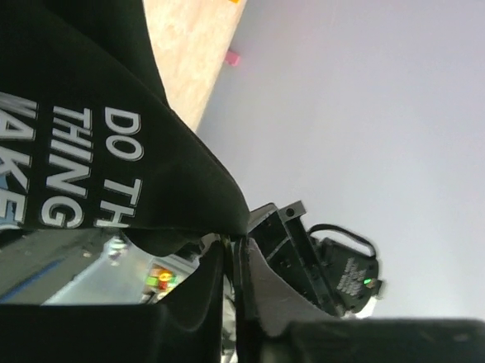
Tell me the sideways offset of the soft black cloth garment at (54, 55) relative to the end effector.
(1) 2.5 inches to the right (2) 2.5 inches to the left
(2)

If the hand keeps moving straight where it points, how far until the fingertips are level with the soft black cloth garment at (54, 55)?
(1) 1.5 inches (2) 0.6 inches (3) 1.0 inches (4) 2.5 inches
(1)

